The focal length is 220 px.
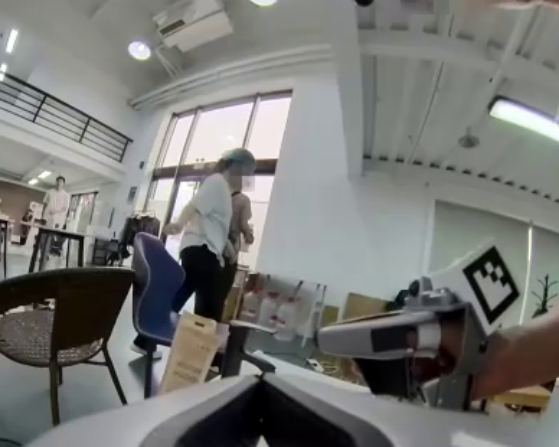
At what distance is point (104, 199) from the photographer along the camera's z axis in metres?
4.767

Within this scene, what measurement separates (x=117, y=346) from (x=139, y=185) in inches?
170.67

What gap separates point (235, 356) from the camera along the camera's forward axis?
0.366 meters

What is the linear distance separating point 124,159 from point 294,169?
4.586m

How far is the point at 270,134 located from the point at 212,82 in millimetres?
1972

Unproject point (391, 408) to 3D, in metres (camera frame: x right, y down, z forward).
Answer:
(0.040, 0.060, 0.053)

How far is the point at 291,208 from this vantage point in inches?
127.86

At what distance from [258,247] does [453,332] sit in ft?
10.353

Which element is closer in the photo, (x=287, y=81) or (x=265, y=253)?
(x=265, y=253)

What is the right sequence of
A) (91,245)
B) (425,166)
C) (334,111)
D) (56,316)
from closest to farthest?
(56,316) → (425,166) → (334,111) → (91,245)

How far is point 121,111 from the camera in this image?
468.6 cm

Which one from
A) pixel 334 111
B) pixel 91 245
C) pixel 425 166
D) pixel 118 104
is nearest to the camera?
pixel 425 166

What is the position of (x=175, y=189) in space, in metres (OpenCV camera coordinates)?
(-2.184, -0.785, 4.354)

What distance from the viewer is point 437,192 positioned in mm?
2721

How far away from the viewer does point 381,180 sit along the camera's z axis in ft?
9.848

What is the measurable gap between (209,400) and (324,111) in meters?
4.040

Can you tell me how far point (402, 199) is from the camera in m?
2.854

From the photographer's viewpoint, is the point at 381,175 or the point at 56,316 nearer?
the point at 56,316

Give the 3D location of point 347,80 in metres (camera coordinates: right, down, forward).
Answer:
(0.545, -1.146, 1.617)

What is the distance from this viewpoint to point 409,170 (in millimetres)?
2874

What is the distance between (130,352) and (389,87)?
3045 millimetres

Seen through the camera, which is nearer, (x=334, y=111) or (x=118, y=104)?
(x=334, y=111)

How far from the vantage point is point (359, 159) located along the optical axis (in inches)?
106.01
